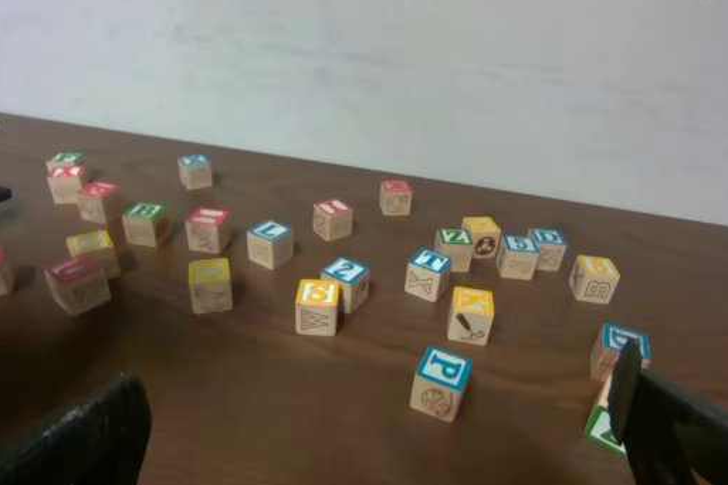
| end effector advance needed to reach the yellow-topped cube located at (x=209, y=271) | 24 cm |
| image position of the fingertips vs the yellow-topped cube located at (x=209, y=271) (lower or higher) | lower |
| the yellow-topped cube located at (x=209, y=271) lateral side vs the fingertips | left |
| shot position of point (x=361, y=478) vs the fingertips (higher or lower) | lower |
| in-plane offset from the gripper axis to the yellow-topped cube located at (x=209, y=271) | 13 cm to the left; 9 cm down |
